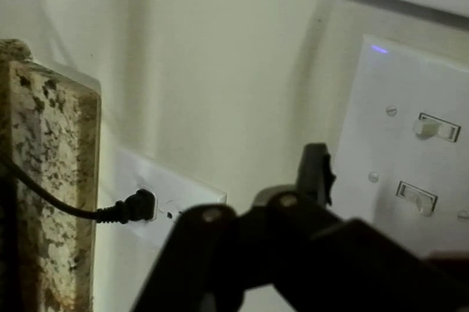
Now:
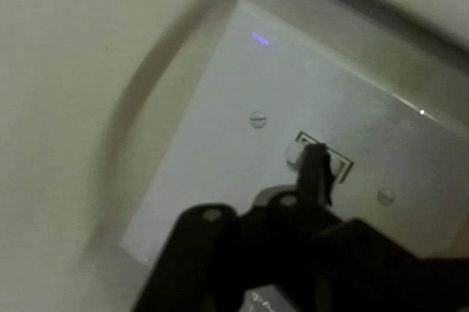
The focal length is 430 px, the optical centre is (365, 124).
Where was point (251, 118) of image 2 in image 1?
[387, 110]
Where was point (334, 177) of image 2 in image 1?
[449, 138]
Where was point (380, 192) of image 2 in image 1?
out of view
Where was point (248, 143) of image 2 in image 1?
[388, 128]
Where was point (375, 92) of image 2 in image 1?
[466, 75]
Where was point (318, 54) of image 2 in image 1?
[422, 58]
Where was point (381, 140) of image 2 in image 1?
out of view
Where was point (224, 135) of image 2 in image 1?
[372, 125]
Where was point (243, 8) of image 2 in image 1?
[367, 40]
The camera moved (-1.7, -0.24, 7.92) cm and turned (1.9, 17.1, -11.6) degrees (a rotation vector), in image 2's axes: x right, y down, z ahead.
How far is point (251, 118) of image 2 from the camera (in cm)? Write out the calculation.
In image 1: (387, 110)
Lens distortion: small
Corrected for the turn = (387, 110) rotated by (-1.9, -17.1, 11.6) degrees = (258, 116)
Disparity in x = 258 - 251 = 7 px, too small to triangulate
Depth ~ 17.8 cm
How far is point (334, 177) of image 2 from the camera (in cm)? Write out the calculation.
In image 1: (449, 138)
Lens distortion: small
Corrected for the turn = (449, 138) rotated by (-1.9, -17.1, 11.6) degrees = (314, 156)
Disparity in y = 156 - 177 = -21 px
Pixels from centre = 156 - 124 = 32 px
Depth = (focal length * move down - pixels from centre * move ahead) / disparity = (430 * (-0.24) - 32 * 7.92) / (-21) = (-103.2 - 253.44) / (-21) = -356.64 / (-21) = 17.0 cm
